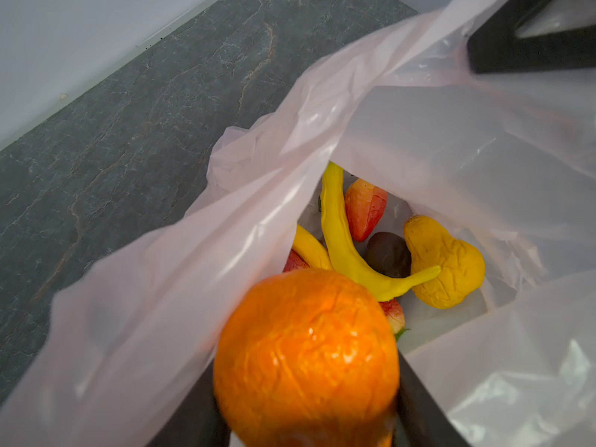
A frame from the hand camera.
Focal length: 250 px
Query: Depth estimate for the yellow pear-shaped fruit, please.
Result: About 21.5 cm.
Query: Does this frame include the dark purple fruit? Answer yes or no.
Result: Yes.
